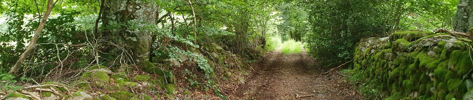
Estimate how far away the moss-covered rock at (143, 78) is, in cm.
405.9
